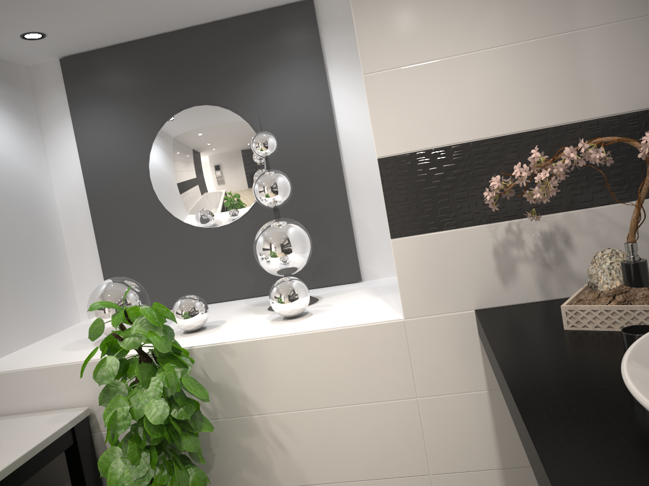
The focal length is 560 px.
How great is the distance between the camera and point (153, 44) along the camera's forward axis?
283cm

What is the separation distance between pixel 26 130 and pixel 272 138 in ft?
4.53

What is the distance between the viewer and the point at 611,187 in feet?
5.85

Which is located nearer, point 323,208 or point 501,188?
point 501,188

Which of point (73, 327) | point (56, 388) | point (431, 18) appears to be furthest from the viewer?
point (73, 327)

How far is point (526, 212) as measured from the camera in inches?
69.6

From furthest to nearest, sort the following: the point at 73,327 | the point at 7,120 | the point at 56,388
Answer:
the point at 73,327 → the point at 7,120 → the point at 56,388

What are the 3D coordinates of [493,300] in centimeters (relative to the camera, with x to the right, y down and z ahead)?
(56, 26, 188)

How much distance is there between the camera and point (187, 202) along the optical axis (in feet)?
9.33

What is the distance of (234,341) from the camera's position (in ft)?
6.68

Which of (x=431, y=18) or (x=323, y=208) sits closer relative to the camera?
(x=431, y=18)

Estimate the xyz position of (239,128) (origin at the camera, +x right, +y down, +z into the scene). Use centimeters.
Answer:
(-42, -48, 278)

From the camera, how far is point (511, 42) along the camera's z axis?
5.88 feet

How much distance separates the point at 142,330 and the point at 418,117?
3.71 ft

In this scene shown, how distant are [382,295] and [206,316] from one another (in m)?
0.73

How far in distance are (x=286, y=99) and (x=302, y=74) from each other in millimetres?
143

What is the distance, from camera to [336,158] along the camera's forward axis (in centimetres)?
274

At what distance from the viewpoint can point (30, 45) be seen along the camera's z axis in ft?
8.76

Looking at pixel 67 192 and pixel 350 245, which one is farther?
pixel 67 192

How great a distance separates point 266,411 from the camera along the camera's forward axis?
2037mm

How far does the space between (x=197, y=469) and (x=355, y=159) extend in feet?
5.10

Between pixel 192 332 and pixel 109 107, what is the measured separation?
133 centimetres

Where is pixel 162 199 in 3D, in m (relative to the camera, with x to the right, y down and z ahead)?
(-0.83, -0.13, 2.89)
